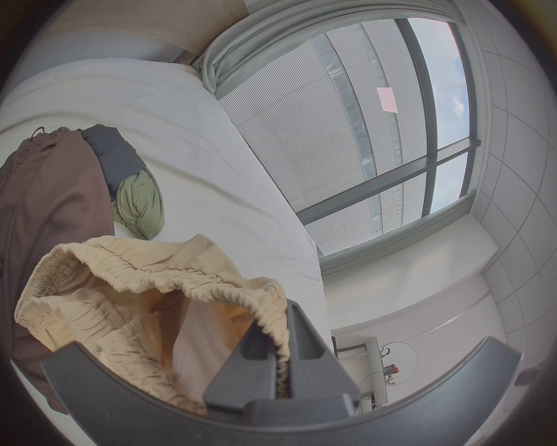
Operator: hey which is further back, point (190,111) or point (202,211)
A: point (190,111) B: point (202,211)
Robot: A
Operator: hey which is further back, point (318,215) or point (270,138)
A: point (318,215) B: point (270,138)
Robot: A
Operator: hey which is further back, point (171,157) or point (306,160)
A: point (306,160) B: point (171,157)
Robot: A
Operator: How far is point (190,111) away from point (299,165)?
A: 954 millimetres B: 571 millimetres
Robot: A
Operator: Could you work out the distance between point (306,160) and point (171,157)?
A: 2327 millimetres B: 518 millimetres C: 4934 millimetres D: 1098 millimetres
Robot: D
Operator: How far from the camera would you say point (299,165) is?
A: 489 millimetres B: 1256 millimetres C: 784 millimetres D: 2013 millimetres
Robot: B
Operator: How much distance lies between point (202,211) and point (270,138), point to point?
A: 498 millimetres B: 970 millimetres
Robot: B
